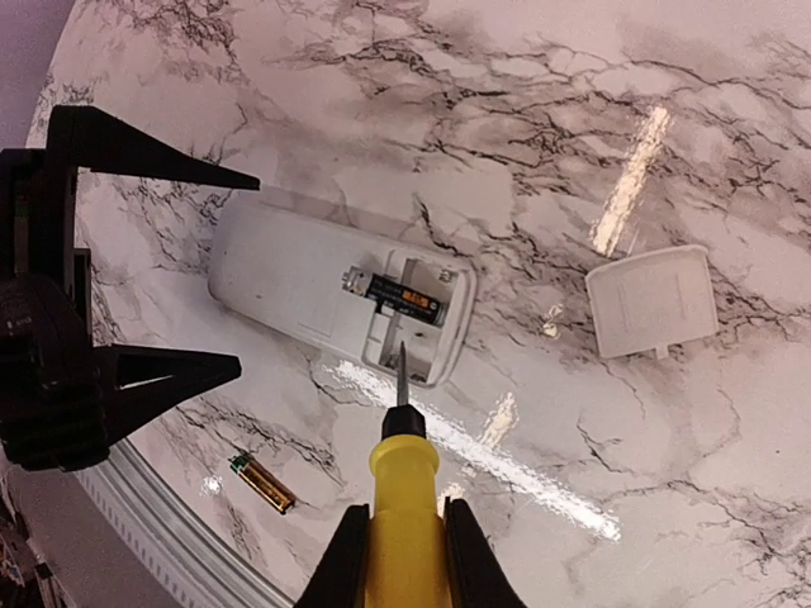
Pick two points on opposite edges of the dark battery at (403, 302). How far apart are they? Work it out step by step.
True span ≈ 4.1 cm
Edge pixels: (344, 277), (443, 320)
Apparent span = √((443 − 344)² + (320 − 277)²) = 108 px
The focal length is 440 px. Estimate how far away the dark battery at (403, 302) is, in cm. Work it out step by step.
Depth = focal length × true span / apparent span = 440 × 4.1 / 108 = 16.7 cm
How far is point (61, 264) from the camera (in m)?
0.12
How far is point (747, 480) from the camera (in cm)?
12.9
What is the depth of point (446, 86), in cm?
17.2
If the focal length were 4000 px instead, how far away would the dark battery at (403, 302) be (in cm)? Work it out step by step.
Depth = focal length × true span / apparent span = 4000 × 4.1 / 108 = 151.9 cm
